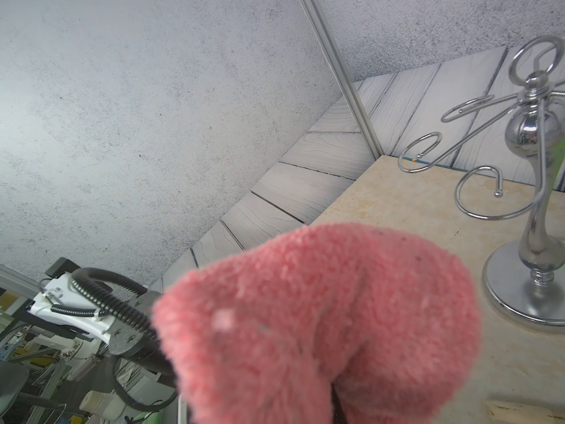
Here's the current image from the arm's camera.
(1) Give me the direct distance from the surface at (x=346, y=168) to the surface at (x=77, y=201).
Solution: Approx. 30.1in.
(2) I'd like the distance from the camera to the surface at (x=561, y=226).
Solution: Approx. 14.4in.
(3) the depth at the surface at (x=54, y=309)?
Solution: Approx. 13.8in.
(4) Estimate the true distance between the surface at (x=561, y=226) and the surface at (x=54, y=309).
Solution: Approx. 31.4in.
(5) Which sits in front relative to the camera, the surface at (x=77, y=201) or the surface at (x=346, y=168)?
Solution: The surface at (x=77, y=201).
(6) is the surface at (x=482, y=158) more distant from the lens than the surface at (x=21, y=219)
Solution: No.
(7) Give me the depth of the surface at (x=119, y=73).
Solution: Approx. 22.5in.
